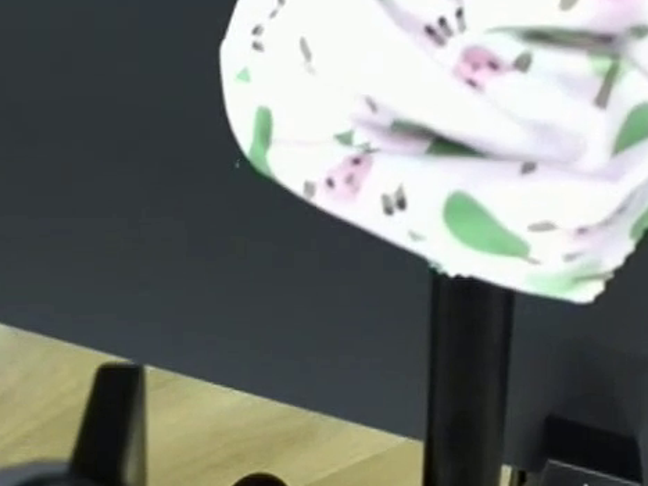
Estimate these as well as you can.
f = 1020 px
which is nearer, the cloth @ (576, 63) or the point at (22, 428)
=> The nearer one is the cloth @ (576, 63).
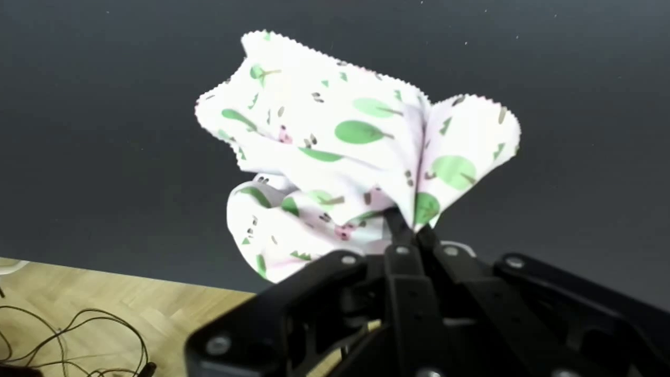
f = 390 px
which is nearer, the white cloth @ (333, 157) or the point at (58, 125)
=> The nearer one is the white cloth @ (333, 157).
